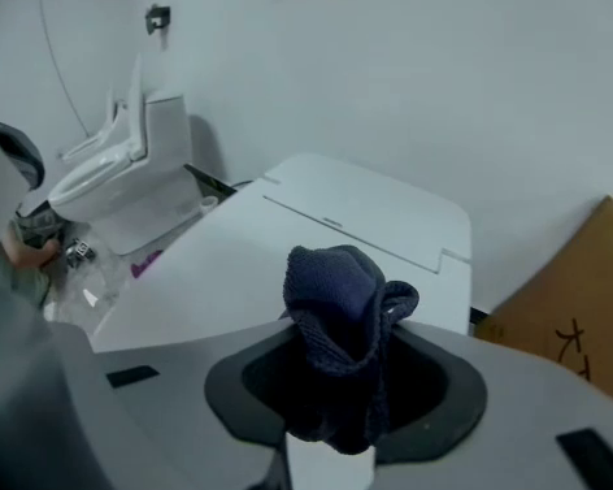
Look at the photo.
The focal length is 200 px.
sensor-to-pixel (387, 328) distance (centimeters): 7.9
distance between pixel (481, 239) and pixel (460, 345) (centimeters): 54.3
more remote of pixel (481, 239) and pixel (207, 191): pixel (207, 191)
estimated depth of pixel (360, 268) (centimeters): 9.8
pixel (507, 109) depth (from camera) (centimeters): 20.3
pixel (352, 131) depth (from camera) (centimeters): 46.6
spatial distance pixel (352, 131) to pixel (360, 268) (centimeters): 49.5
